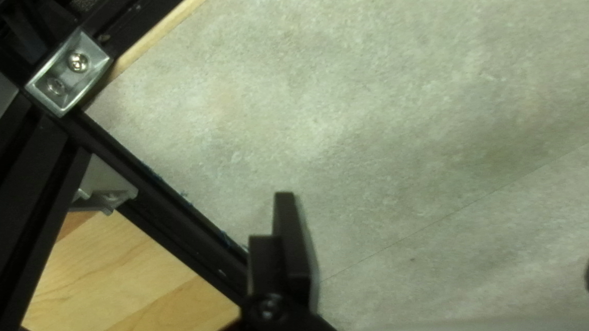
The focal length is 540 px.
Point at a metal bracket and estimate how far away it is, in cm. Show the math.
Position in the image: (76, 65)
Endpoints: (42, 103), (97, 43)
Size in the image = √((97 − 42)² + (103 − 43)²) = 81 px
Physical size ≈ 3.4 cm
Depth = focal length × physical size / size in the image = 540 × 3.4 / 81 = 22.7 cm
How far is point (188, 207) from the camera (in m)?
0.282
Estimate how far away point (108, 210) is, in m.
0.255
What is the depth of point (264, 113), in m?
0.249
